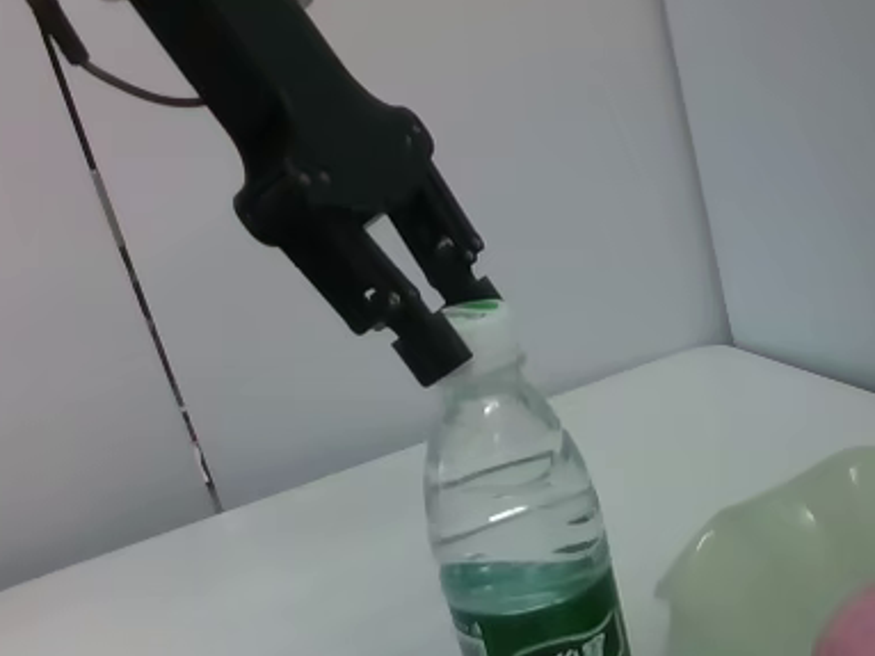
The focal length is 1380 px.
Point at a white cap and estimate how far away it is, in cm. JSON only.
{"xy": [483, 323], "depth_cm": 43.3}
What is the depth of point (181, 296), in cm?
84.6
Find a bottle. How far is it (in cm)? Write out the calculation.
Pixel: (519, 536)
Endpoints: (442, 575), (604, 535)
Apparent size = √((604 − 442)² + (575 − 535)²) = 167 px
True size ≈ 5.7 cm
Depth = focal length × true size ÷ apparent size = 1380 × 5.7 ÷ 167 = 47.1 cm
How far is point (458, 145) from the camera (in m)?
0.877
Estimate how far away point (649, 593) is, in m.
0.644
